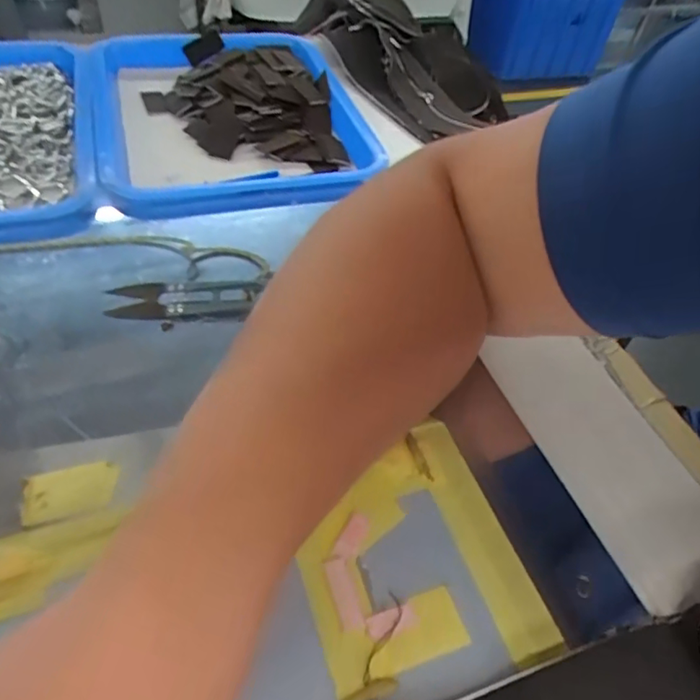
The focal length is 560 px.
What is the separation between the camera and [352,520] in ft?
0.86

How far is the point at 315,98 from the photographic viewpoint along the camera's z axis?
1.734 feet

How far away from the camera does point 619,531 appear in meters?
0.29

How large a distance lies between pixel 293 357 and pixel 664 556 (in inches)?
8.61

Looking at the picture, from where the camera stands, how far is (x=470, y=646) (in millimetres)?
230

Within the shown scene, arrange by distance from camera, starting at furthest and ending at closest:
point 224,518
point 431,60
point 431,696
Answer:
1. point 431,60
2. point 431,696
3. point 224,518

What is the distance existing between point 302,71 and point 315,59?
0.103ft

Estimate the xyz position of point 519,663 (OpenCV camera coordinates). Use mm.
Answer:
(69, 128, 228)

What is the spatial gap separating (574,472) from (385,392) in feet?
0.48

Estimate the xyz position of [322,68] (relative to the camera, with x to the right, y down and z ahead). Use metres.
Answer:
(-0.028, -0.282, 0.560)

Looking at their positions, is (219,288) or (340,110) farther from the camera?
(340,110)

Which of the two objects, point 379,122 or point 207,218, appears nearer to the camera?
point 207,218

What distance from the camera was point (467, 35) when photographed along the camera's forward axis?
2367 millimetres

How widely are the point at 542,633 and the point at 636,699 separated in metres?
0.04

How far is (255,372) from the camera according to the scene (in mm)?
211

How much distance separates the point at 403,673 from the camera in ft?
0.72

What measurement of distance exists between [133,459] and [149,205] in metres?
0.21

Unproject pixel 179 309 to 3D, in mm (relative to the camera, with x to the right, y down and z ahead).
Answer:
(-102, -24, 336)

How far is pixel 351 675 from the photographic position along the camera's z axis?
219mm

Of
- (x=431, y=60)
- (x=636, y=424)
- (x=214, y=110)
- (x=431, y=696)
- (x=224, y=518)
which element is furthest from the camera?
(x=431, y=60)

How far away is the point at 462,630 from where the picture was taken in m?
0.23

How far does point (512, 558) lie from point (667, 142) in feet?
0.61

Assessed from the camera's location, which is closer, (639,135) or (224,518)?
(224,518)
